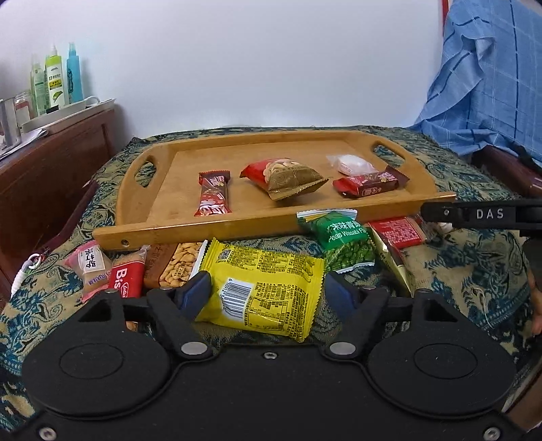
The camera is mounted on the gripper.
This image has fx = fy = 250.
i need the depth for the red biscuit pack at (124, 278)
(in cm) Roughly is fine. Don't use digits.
sixteen centimetres
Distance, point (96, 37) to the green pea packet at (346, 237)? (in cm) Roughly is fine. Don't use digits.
eighty-two centimetres
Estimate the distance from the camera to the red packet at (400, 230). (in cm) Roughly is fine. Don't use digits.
twenty-three centimetres
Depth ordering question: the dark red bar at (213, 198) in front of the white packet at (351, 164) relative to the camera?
yes
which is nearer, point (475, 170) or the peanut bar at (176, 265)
the peanut bar at (176, 265)
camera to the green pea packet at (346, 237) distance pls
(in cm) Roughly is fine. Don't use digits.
nineteen centimetres
